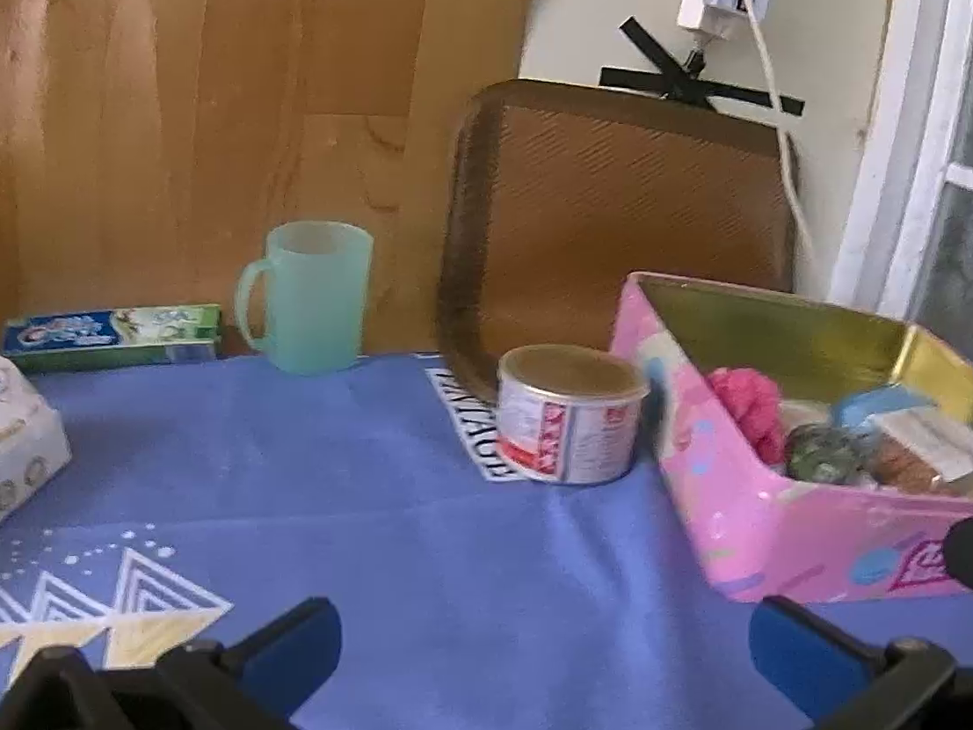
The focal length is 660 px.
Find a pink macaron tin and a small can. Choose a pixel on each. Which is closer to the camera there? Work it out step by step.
Pink macaron tin: at (829, 542), depth ≈ 27.8 cm
Small can: at (570, 414), depth ≈ 33.9 cm
Depths: 27.8 < 33.9
Closer: pink macaron tin
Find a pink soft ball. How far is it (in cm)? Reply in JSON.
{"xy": [750, 401], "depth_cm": 36.5}
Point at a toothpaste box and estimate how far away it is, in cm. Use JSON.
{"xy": [112, 335], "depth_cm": 41.4}
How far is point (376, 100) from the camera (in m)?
0.46
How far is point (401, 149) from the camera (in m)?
0.49
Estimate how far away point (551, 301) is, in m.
0.56
